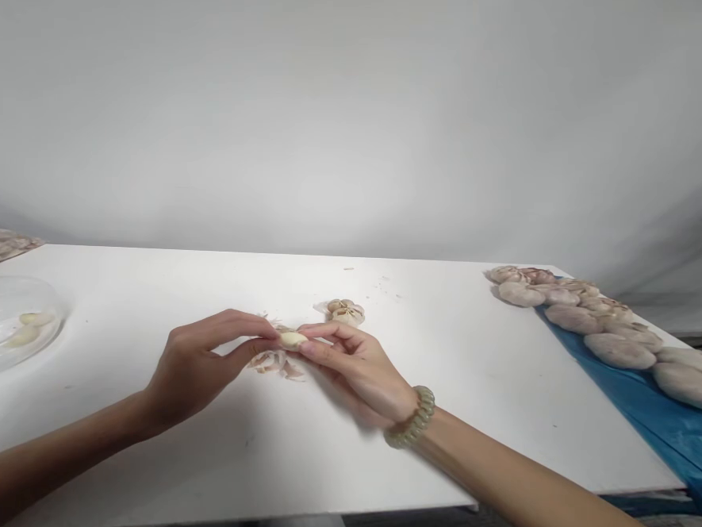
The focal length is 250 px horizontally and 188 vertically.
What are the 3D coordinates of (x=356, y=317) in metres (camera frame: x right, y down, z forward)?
(0.005, 0.091, 0.331)

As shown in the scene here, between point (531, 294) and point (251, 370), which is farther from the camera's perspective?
point (531, 294)

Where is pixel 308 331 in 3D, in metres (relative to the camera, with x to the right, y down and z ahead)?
(-0.039, 0.083, 0.227)

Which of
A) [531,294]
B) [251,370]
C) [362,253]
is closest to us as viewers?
[251,370]

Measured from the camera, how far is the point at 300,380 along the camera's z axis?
26.4 centimetres

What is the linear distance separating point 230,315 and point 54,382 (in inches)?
8.18

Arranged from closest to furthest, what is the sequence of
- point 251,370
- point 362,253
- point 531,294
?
point 251,370 < point 531,294 < point 362,253

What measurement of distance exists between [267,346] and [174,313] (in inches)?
7.20

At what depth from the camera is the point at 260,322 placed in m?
0.199

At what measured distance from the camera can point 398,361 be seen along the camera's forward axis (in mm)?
325

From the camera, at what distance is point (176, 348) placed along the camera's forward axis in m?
0.151

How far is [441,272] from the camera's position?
546 mm

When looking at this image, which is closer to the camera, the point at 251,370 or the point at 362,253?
the point at 251,370

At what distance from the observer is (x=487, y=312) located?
18.24 inches

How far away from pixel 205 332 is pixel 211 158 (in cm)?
55.0

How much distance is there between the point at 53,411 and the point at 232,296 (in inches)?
8.67

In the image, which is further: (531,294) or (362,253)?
(362,253)

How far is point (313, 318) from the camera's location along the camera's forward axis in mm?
345

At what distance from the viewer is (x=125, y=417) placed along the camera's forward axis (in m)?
0.138

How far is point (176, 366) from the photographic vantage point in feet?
0.493

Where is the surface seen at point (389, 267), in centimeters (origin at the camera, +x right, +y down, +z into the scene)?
(6.9, 1.1, 51.1)

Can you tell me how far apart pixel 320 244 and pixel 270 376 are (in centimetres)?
42.8

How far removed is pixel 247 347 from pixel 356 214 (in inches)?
20.03
